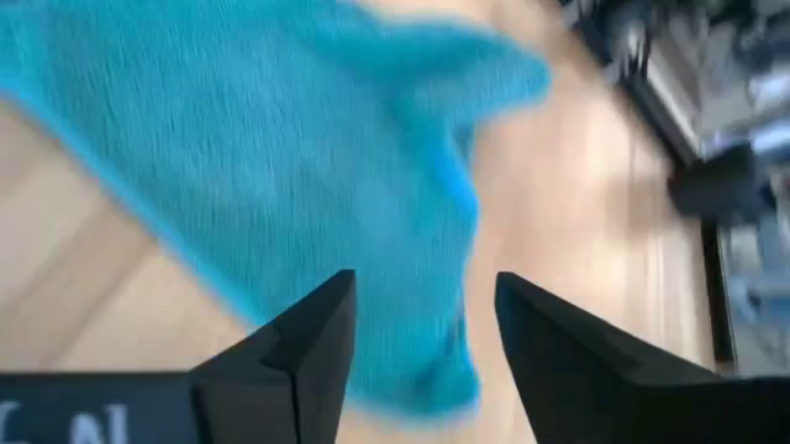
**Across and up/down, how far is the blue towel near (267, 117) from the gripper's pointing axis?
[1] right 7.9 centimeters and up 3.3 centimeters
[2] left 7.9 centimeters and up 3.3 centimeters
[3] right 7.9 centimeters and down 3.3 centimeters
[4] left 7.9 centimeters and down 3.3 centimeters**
[2]

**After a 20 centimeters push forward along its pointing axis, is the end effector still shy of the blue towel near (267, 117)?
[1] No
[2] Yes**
[1]

